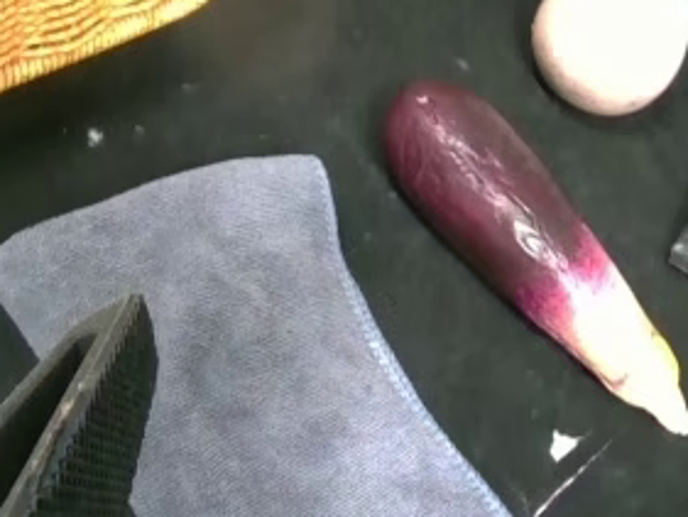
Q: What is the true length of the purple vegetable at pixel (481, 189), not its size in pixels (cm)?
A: 16.8
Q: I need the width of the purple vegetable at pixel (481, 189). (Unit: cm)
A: 3.9
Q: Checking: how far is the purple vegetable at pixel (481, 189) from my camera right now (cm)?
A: 28.7
